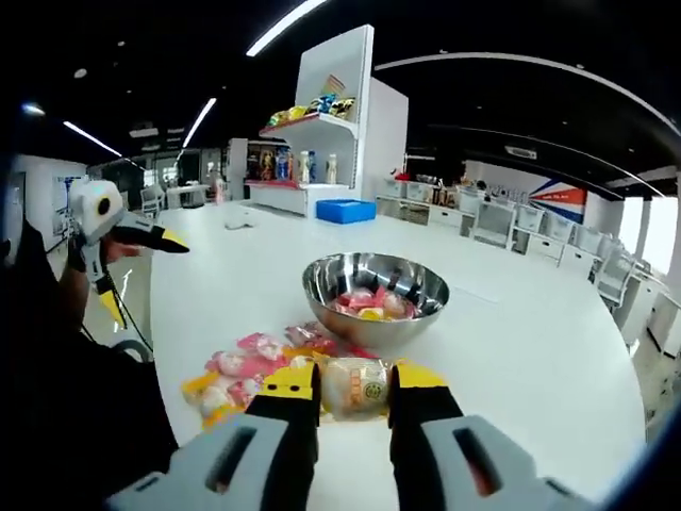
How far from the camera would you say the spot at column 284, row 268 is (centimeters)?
51.7 centimetres
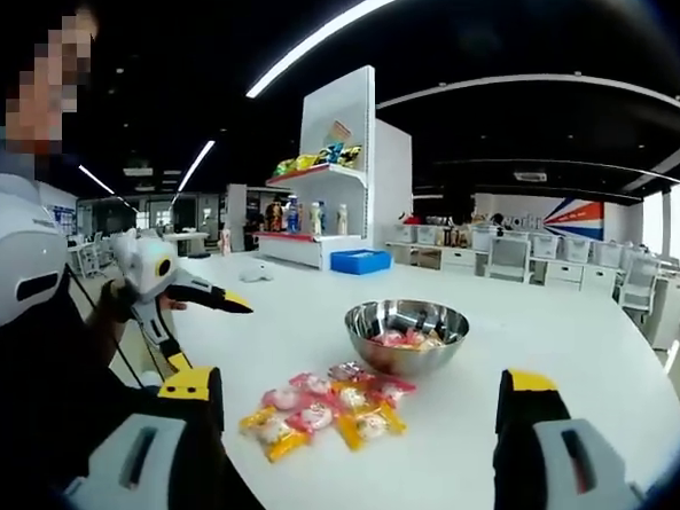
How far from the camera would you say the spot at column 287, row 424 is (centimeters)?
22.6 centimetres
